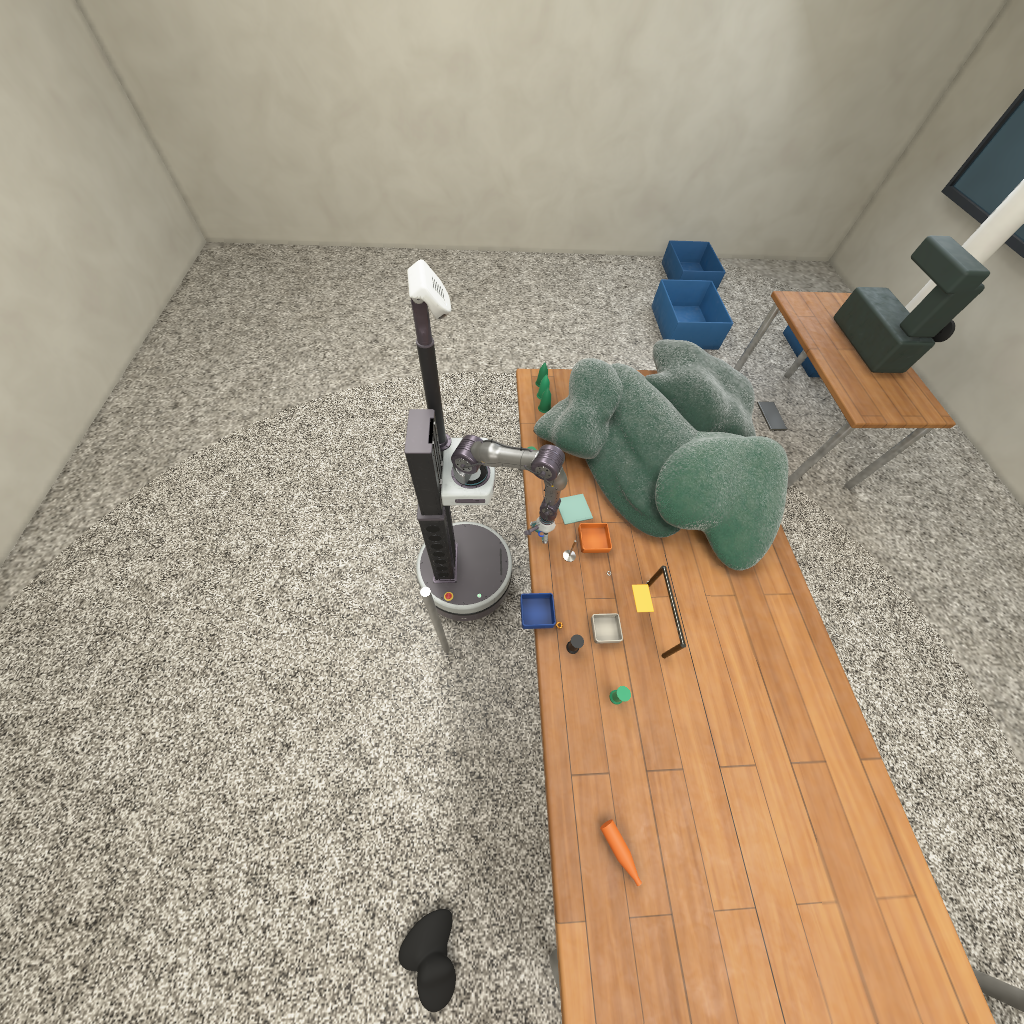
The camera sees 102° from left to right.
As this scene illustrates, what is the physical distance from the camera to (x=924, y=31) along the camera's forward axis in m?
3.076

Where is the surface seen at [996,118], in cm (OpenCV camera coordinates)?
(356.3, -289.4, 303.5)

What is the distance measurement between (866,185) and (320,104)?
16.160 feet

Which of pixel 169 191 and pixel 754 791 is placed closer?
pixel 754 791

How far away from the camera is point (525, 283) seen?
157.64 inches

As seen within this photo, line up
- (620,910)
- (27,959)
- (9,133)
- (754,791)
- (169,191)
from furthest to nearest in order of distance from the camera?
(169,191) > (9,133) > (27,959) > (754,791) > (620,910)

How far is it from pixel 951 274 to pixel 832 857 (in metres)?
2.683

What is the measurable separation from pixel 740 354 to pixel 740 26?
7.455 ft

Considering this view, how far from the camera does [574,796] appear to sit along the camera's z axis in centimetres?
126.0

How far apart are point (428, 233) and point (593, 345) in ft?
6.881

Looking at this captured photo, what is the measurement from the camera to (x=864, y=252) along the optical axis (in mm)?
4092

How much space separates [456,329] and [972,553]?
13.310 ft

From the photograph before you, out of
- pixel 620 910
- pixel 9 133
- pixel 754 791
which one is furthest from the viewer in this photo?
pixel 9 133

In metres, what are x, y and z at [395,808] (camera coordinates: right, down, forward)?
(-0.522, 1.330, 1.851)

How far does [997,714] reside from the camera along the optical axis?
7.192 ft

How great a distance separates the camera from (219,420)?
2936 mm

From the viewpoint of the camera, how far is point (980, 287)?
2.078 metres

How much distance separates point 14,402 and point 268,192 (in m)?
2.732

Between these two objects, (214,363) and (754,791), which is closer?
(754,791)

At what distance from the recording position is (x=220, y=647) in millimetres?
2160

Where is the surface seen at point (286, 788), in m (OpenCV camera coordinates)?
(-1.020, 1.251, 1.868)

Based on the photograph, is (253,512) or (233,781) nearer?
(233,781)

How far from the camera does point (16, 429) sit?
240.1cm
